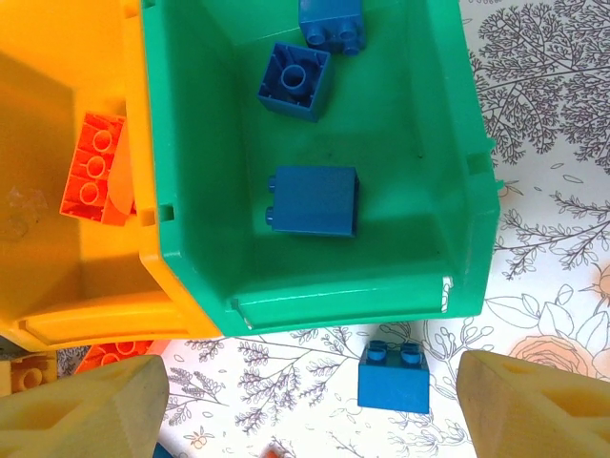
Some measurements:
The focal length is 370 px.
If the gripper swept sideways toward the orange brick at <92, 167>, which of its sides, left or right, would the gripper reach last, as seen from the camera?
Left

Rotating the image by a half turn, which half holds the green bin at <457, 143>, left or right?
Left

